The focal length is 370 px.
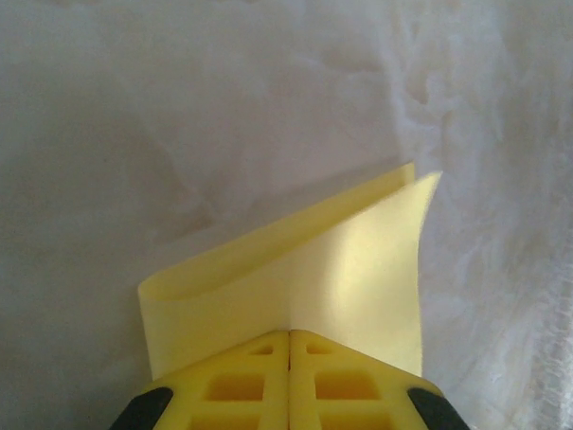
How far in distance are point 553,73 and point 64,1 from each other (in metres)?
0.237

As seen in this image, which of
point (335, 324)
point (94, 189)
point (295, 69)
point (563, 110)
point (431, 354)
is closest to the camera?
point (94, 189)

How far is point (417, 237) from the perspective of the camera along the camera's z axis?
129 millimetres

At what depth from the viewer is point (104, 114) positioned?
0.061 m

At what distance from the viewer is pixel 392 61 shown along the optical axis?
10.8cm

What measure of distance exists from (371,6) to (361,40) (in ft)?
0.033

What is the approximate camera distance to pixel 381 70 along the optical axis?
4.13 inches

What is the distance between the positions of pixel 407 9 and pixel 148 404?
0.118 m

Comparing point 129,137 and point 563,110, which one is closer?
point 129,137

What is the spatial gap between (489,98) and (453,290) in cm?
8.2

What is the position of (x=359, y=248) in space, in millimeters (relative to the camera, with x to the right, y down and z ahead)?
(21, 10, 107)

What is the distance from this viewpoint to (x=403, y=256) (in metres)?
0.124

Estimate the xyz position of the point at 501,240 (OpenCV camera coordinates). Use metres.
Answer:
(0.110, 0.013, 0.189)

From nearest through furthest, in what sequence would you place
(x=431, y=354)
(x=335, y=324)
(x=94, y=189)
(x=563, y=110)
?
(x=94, y=189)
(x=335, y=324)
(x=431, y=354)
(x=563, y=110)

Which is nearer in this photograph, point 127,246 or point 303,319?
point 127,246

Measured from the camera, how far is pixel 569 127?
238mm

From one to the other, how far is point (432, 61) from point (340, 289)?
0.263 ft

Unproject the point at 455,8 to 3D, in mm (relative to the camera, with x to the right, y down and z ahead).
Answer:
(57, -71, 125)

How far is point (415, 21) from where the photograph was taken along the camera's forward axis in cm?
11.2

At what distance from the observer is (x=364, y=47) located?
3.89 inches

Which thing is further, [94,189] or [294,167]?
[294,167]

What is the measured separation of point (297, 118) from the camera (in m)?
0.088

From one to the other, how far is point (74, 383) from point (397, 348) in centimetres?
10.3
